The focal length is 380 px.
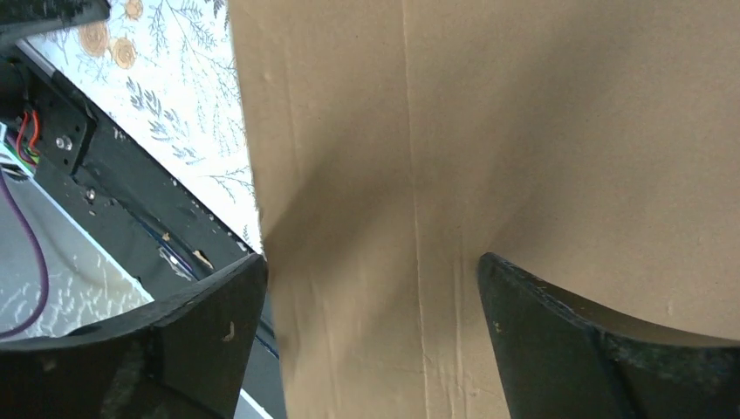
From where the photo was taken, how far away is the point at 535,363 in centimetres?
9.7

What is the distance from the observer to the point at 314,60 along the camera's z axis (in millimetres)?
137

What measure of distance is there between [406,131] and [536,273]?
77mm

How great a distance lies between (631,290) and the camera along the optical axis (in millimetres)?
149

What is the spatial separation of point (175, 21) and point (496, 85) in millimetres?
295

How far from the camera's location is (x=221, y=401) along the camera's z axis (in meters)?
0.11

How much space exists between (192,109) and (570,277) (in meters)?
0.31

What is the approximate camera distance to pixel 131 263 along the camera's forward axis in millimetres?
377

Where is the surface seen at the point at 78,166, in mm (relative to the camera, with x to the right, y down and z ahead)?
(-299, -48, 378)

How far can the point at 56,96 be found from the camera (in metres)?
0.36

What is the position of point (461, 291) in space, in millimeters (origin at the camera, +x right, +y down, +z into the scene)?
(36, 32, 154)

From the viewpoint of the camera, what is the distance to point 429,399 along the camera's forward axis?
0.17 metres

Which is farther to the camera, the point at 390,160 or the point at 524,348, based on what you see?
the point at 390,160

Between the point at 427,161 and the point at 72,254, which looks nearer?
the point at 427,161

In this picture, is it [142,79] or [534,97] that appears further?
[142,79]

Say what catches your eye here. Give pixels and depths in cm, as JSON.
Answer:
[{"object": "brown cardboard", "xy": [489, 131], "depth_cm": 14.0}]

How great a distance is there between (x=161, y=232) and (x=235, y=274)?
0.29m

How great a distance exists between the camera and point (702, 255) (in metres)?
0.14
